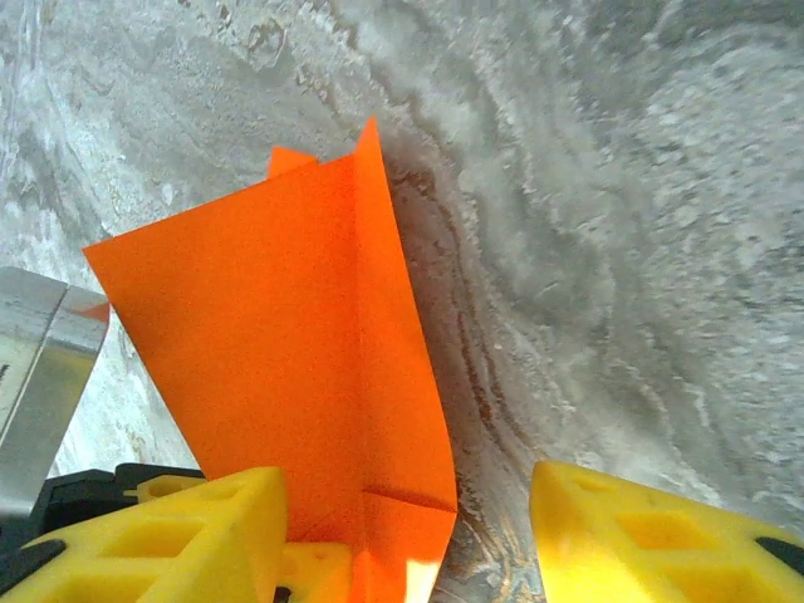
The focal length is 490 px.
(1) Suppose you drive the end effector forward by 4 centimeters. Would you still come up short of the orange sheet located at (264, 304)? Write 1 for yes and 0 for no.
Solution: 1
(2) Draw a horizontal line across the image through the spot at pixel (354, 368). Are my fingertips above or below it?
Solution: below
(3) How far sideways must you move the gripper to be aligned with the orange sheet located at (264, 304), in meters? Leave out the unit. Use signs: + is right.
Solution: -0.04
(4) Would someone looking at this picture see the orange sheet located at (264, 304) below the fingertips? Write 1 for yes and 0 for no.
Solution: 0
